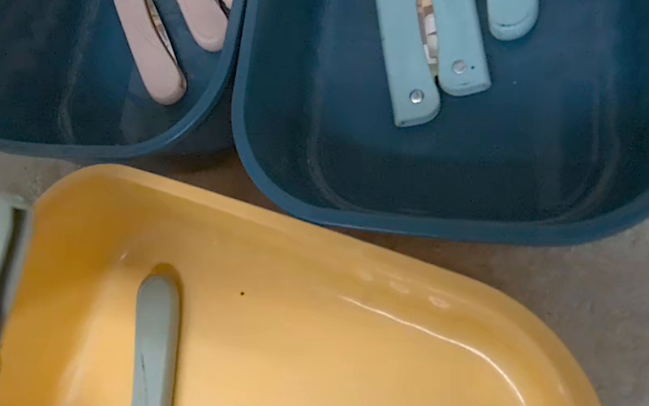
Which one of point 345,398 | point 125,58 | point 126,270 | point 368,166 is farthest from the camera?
point 125,58

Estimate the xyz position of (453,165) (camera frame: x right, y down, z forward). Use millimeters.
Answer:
(57, -17, 260)

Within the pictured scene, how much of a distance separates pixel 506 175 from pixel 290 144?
3.81 inches

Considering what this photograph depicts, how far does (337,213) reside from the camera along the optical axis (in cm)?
20.3

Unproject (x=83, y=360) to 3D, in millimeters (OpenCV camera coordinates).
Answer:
(-129, 77, 285)

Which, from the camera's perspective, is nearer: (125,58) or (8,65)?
(8,65)

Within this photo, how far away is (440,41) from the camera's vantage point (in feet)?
0.87

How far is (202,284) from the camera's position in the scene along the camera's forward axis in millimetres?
279

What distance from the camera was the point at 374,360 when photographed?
0.25 metres

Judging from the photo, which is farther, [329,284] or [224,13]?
[224,13]

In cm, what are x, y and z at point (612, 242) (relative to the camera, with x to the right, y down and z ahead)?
(11.4, 1.3, 24.2)

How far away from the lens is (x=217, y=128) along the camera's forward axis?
248 millimetres

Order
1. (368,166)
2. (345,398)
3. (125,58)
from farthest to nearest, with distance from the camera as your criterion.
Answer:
1. (125,58)
2. (368,166)
3. (345,398)

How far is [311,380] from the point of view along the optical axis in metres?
0.26

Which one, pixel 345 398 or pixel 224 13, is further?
pixel 224 13

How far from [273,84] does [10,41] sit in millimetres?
170

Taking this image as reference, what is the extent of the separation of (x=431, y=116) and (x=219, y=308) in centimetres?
13.5

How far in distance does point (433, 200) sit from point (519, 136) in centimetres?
4.6

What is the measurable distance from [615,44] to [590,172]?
0.06 metres

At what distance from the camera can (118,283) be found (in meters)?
0.29

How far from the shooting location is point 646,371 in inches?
9.03

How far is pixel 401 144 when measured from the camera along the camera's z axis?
0.27m

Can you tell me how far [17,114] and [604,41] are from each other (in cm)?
30.3
